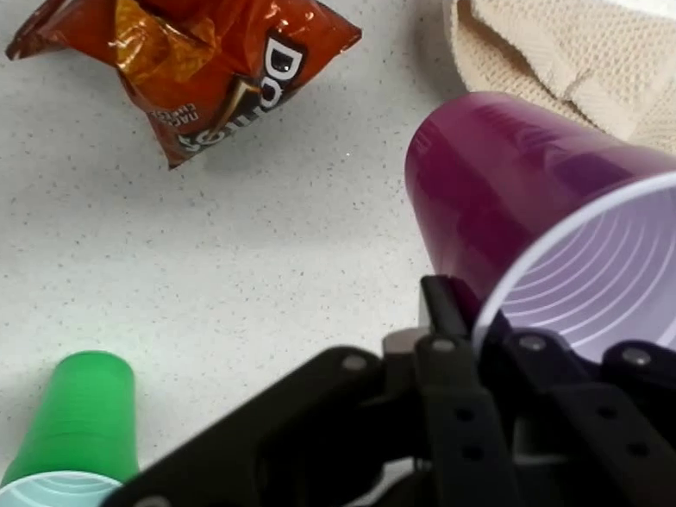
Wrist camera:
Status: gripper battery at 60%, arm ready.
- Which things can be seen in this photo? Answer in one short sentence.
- There is a chip bag, two plastic cups, a beige cloth and a black gripper on or above a speckled white surface.
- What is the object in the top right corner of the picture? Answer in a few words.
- A beige textured cloth
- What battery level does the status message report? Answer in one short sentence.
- The gripper battery is at 60%.
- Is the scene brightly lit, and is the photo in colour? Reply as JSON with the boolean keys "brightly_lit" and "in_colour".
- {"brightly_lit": true, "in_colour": true}
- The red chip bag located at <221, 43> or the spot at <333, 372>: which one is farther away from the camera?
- the red chip bag located at <221, 43>
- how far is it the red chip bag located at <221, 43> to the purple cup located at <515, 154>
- 16.6 centimeters
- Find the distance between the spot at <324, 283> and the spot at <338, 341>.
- 6.1 centimeters
